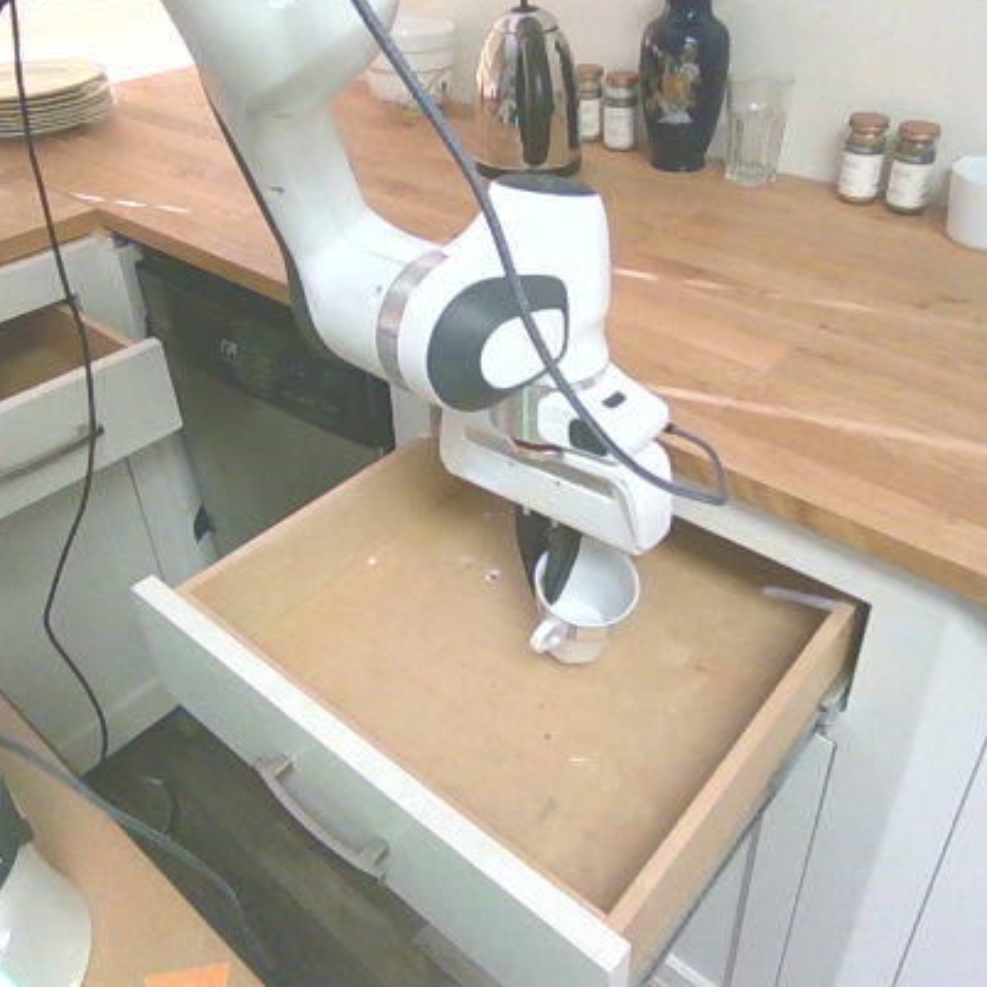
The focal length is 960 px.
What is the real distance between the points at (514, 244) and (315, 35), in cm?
19.6
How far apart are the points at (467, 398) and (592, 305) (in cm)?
11.8
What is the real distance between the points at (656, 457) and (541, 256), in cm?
16.8
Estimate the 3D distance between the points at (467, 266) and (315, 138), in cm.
11.7
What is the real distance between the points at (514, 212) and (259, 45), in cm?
21.0
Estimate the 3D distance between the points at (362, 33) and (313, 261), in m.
0.201
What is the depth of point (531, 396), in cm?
65.7
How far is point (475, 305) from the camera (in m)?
0.556
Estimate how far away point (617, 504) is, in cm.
67.6
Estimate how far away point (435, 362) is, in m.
0.560
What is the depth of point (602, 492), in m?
0.681
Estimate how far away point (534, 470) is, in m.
0.719
